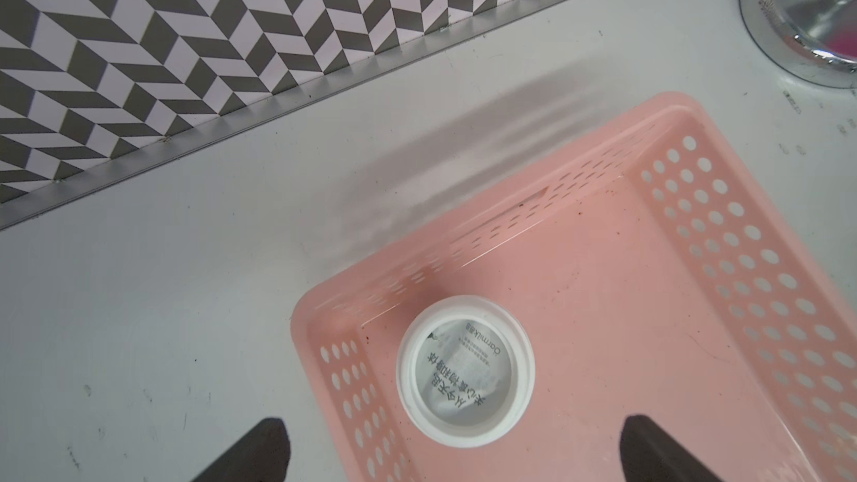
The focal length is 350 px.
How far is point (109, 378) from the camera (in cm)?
26.3
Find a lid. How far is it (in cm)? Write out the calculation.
Position in the image: (463, 377)
Edges: (396, 372), (535, 372)
Apparent size = 535 - 396 = 139 px
True size: about 7.0 cm
Distance = focal length * true size / apparent size = 350 * 7.0 / 139 = 17.6 cm
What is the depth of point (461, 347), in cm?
18.4
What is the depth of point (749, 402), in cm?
23.8
